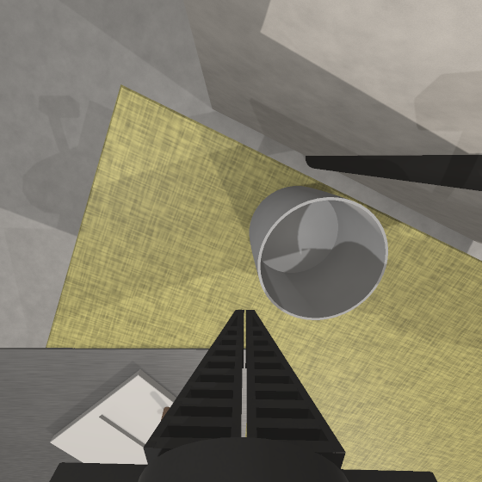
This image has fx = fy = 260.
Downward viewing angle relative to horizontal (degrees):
72
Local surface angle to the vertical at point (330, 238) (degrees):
88
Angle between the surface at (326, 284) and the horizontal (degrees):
89
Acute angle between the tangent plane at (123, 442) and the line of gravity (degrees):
90
